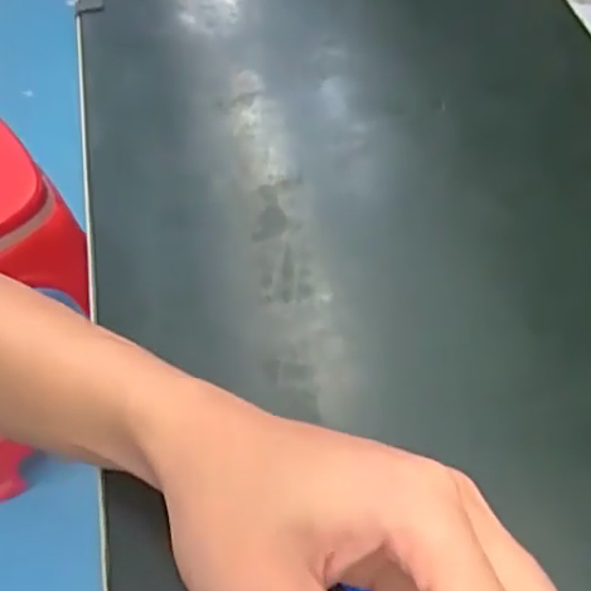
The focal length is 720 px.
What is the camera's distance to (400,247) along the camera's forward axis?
1.128ft

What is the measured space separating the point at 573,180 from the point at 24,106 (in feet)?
4.532

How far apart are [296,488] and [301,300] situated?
0.491 ft

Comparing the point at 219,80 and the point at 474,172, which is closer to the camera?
the point at 474,172

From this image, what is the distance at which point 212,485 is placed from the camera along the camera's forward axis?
198 mm

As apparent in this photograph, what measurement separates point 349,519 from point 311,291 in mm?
164

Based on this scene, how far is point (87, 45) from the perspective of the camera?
1.503 ft

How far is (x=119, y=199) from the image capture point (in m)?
0.378

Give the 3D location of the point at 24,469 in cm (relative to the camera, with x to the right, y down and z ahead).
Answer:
(-36.4, 23.9, 104.2)

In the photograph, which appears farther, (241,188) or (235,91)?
(235,91)

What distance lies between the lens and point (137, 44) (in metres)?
0.456

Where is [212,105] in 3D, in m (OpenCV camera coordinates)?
(-0.044, -0.108, 0.420)

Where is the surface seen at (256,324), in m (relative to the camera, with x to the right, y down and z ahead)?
(-0.015, 0.013, 0.325)

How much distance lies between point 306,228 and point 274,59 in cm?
13.4

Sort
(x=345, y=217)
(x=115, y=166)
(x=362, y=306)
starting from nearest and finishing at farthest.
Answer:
(x=362, y=306) → (x=345, y=217) → (x=115, y=166)

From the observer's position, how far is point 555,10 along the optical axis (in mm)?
439

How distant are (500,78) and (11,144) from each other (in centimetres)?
65.5

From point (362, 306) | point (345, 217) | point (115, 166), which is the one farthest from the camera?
point (115, 166)

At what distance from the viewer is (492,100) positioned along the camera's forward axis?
394 millimetres

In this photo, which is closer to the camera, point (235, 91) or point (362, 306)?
point (362, 306)

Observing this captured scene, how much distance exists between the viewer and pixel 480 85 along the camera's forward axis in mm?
397

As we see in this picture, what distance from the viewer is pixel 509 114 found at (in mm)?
389

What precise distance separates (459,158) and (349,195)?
0.064 metres
